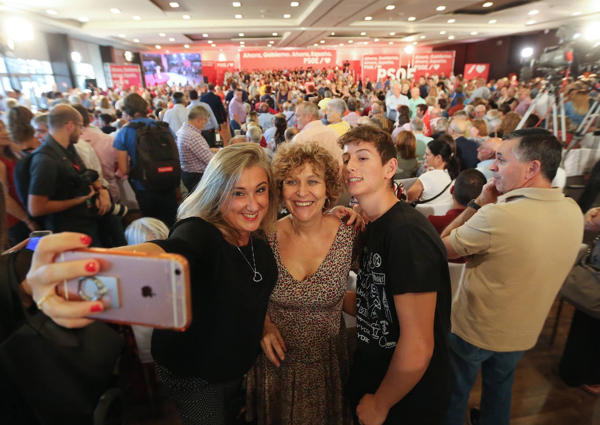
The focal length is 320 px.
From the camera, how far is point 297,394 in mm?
1420

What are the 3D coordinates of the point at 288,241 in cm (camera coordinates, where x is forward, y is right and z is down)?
(140, -5, 13)

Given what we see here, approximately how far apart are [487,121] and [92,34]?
1337 centimetres

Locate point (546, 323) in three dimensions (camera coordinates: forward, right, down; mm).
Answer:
(2771, 2102, 945)

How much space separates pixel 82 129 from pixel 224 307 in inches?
143

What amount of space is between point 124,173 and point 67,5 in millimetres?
7845

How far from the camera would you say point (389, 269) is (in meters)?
1.03

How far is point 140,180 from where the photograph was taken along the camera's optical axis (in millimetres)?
3098

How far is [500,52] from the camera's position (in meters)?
16.3

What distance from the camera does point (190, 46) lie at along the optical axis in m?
16.7

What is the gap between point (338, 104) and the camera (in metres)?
4.29

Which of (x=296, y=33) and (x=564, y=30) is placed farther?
(x=296, y=33)

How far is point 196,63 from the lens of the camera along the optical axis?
1640 cm

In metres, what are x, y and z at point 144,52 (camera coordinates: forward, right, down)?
(17.94, -8.85, -9.11)

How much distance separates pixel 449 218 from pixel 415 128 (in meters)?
2.70

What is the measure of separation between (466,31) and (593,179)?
13.6 meters

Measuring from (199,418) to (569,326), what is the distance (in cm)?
305

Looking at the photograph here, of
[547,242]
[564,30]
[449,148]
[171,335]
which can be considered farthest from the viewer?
[564,30]

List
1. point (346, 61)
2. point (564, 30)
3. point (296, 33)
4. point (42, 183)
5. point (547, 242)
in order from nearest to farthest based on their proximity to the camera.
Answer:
point (547, 242) → point (42, 183) → point (564, 30) → point (296, 33) → point (346, 61)

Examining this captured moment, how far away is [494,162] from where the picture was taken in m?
1.58

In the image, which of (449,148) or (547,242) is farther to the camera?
(449,148)

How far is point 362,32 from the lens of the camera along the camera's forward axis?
13138mm

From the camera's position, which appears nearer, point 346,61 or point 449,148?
point 449,148
